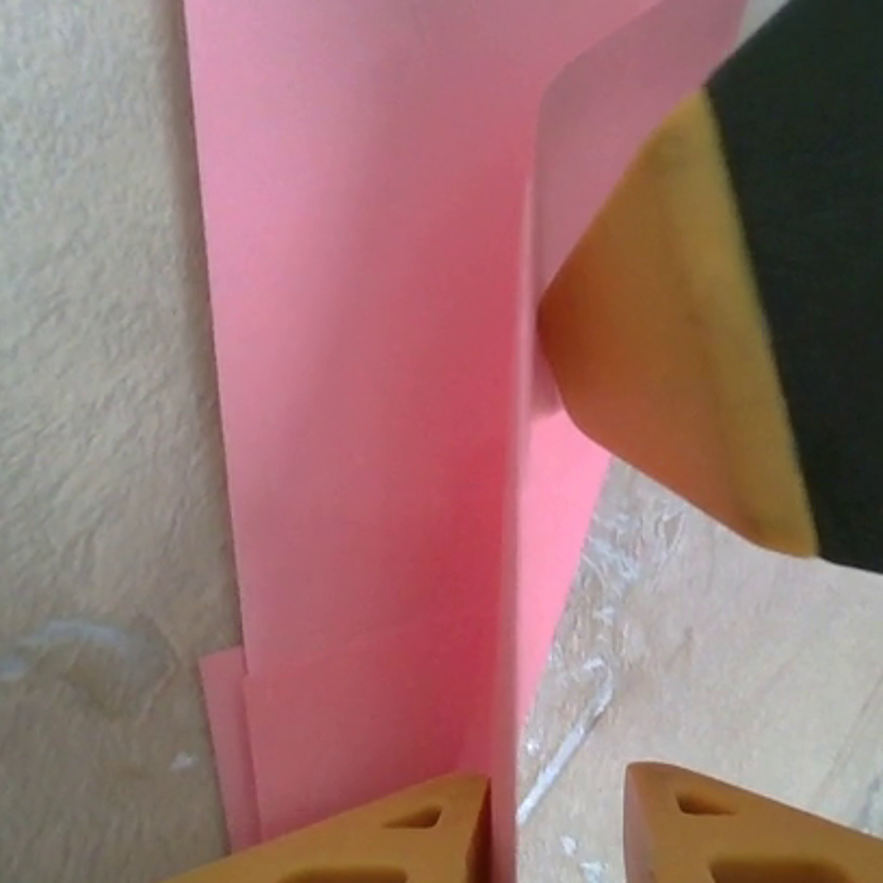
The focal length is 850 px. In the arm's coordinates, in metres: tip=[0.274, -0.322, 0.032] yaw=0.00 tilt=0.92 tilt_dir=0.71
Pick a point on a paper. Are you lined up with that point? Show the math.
Paper: at (360, 412)
Where the gripper would land if lowered straight down: (457, 775)
Offset right in the image ≈ -0.016 m
Offset up in the image ≈ 0.043 m
Image right, in the arm's axes = (cos(yaw), sin(yaw)) = (cos(0.00), sin(0.00)) = (1.000, 0.000)
Image up, in the arm's axes = (-sin(yaw), cos(yaw)) = (0.000, 1.000)
Move = offset right * image right + offset up * image up = -0.016 * (1.000, 0.000) + 0.043 * (0.000, 1.000) = (-0.016, 0.043) m
Target = tip + move = (0.274, -0.322) + (-0.016, 0.043) = (0.258, -0.279) m
Length of the move = sqrt((-0.016)^2 + 0.043^2) = 0.046 m
Lined up (within 0.02 m)? 0.046 >= 0.02, so no
